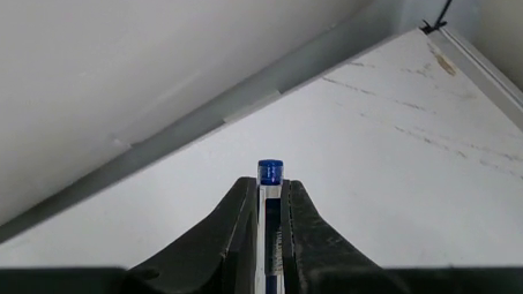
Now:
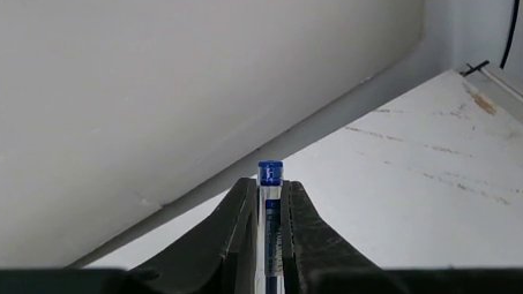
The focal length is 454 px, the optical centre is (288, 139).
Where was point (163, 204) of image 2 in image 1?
[133, 144]
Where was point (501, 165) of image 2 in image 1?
[459, 122]
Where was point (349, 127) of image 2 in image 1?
[326, 78]
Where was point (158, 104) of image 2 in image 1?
[145, 48]
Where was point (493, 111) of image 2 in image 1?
[453, 72]
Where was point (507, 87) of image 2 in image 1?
[463, 50]
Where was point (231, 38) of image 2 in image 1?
out of view
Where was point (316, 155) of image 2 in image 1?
[297, 104]
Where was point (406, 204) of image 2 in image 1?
[382, 154]
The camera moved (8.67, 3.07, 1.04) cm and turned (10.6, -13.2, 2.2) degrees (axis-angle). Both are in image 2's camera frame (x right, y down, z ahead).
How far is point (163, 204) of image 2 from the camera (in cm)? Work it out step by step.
Match in image 1: (133, 144)
Lens distortion: small
Corrected for the turn = (133, 144) rotated by (-10.6, 13.2, -2.2) degrees = (243, 231)
Parallax in x = 243 − 163 = 80 px
Pixels from centre = 243 − 288 = -45 px
Depth = (focal length × move right − pixels from centre × move ahead) ÷ parallax = (454 × 8.67 − (-45) × 1.04) ÷ 80 = (3936.18 − (-46.8)) ÷ 80 = 3982.98 ÷ 80 = 49.8 cm
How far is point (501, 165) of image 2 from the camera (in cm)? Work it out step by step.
Match in image 1: (459, 122)
Lens distortion: small
Corrected for the turn = (459, 122) rotated by (-10.6, 13.2, -2.2) degrees = (596, 200)
Parallax in x = 596 − 501 = 95 px
Pixels from centre = 596 − 288 = 308 px
Depth = (focal length × move right − pixels from centre × move ahead) ÷ parallax = (454 × 8.67 − 308 × 1.04) ÷ 95 = (3936.18 − 320.32) ÷ 95 = 3615.86 ÷ 95 = 38.1 cm
